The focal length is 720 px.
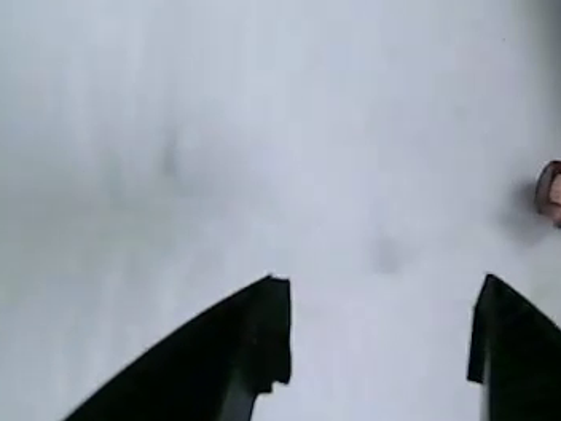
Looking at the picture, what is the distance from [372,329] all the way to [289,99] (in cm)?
7.3

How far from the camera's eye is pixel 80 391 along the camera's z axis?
0.710 feet

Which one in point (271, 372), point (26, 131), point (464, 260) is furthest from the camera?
point (26, 131)

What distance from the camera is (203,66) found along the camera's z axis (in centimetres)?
22.3

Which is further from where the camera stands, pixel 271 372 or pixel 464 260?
pixel 464 260

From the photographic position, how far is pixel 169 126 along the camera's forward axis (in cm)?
22.2

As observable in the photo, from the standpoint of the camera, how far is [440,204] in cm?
20.8

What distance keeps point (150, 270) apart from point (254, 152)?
4.7cm

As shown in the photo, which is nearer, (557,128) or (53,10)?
(557,128)

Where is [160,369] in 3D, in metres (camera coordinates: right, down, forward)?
(-0.018, 0.023, 0.108)

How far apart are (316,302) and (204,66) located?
3.14 inches

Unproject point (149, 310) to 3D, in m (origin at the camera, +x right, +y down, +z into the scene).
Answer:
(-0.039, 0.029, 0.216)

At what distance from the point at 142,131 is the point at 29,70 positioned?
1.63 inches

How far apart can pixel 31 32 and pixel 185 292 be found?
0.314 feet

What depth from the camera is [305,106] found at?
217 millimetres

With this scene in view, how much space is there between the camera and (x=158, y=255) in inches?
8.57

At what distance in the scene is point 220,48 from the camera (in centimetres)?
22.2

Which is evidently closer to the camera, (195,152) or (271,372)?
(271,372)

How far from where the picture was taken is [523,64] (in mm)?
210

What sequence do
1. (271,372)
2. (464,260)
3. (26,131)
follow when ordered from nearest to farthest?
1. (271,372)
2. (464,260)
3. (26,131)

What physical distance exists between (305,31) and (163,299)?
0.300 ft

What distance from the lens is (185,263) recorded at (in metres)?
0.216

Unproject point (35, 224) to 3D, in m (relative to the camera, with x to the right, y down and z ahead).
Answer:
(-0.074, 0.004, 0.224)
